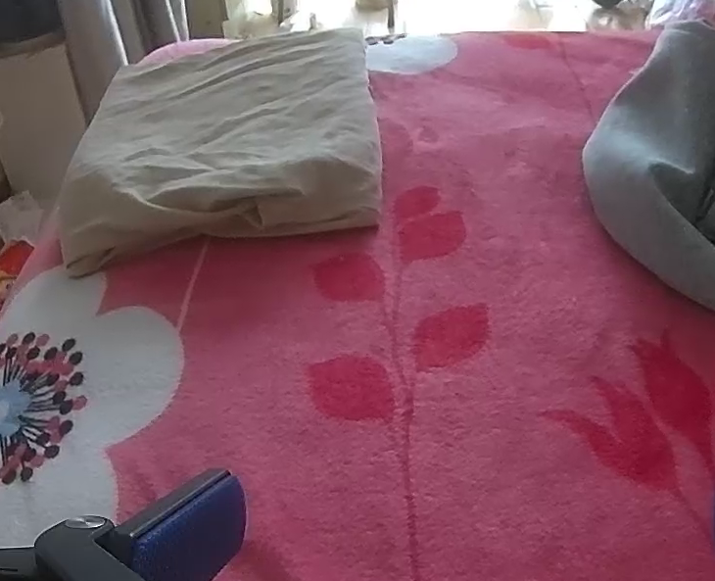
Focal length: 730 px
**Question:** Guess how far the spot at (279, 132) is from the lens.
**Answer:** Around 51.8 cm.

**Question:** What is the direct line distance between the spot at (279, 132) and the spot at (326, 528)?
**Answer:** Around 30.0 cm.

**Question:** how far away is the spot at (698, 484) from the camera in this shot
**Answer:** Around 30.4 cm.

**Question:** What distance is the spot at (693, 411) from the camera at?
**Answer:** Around 33.6 cm.

